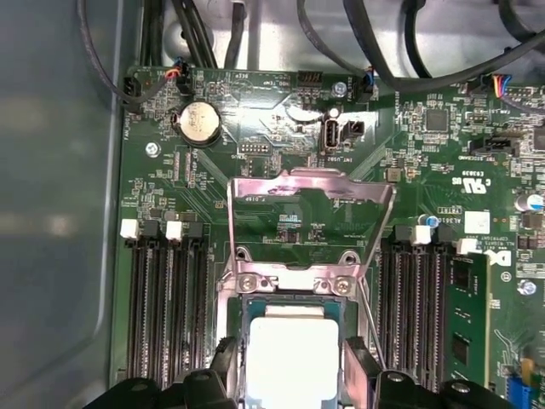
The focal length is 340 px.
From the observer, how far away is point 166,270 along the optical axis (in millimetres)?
167

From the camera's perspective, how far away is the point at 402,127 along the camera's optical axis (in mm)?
176

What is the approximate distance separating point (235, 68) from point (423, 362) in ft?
0.610

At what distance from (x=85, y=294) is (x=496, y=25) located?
0.261 m

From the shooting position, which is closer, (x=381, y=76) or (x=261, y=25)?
(x=381, y=76)

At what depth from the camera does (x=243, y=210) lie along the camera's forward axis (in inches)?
6.80

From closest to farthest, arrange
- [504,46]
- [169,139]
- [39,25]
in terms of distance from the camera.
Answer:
[39,25], [169,139], [504,46]

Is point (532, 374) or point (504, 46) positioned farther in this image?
point (504, 46)

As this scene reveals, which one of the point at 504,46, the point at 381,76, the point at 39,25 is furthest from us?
the point at 504,46

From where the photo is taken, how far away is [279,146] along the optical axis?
0.573ft

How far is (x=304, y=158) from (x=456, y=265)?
0.296 feet

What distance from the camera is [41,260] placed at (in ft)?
0.382

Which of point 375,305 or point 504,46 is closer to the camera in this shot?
point 375,305

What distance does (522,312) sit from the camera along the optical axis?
0.174 metres

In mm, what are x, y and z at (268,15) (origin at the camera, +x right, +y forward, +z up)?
(-2, 192, 111)

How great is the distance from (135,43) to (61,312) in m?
0.145

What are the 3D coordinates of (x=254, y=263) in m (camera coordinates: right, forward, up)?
(-0.009, 0.167, -0.027)

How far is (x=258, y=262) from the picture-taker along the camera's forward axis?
0.168 meters

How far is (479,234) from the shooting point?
6.89 inches

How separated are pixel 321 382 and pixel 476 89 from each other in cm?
17.0

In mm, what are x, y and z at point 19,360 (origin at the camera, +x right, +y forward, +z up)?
(-81, 108, -49)

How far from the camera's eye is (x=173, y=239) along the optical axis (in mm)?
156

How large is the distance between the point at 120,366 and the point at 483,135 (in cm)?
22.1
